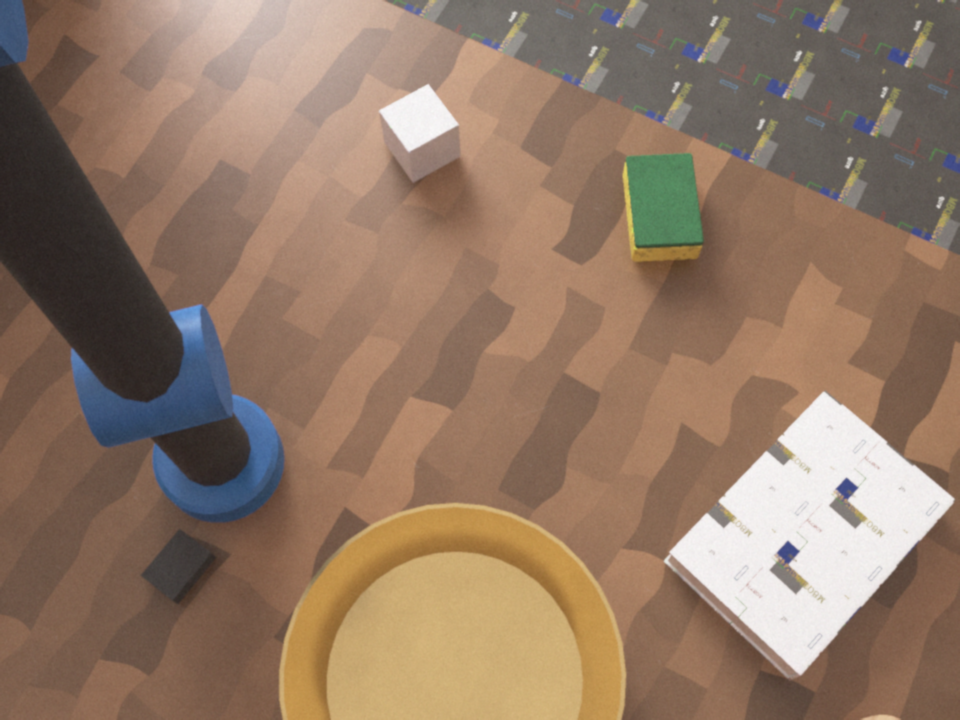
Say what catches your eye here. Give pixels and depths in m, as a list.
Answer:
- sponge (662, 207): 0.931 m
- book (808, 534): 0.825 m

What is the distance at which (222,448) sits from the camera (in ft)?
2.60

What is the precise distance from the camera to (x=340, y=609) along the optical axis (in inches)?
32.70

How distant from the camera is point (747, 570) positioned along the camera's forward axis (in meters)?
0.81

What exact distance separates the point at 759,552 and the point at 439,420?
0.867 ft

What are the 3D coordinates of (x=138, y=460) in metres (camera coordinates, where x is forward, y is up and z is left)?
(0.889, -0.079, 0.269)

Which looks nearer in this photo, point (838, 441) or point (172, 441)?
point (172, 441)

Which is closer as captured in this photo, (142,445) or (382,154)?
(142,445)

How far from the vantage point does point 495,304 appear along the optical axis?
0.93 m

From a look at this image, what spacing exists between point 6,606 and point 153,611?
0.366 ft

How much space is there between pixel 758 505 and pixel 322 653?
13.30 inches

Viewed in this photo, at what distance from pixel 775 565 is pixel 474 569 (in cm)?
22.1

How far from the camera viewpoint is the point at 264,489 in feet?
2.79

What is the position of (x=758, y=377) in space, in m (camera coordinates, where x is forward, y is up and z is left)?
(0.906, -0.014, -0.224)

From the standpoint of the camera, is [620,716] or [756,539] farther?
[756,539]

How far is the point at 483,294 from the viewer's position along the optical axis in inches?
36.91

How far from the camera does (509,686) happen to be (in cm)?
81.5

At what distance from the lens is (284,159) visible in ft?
3.25
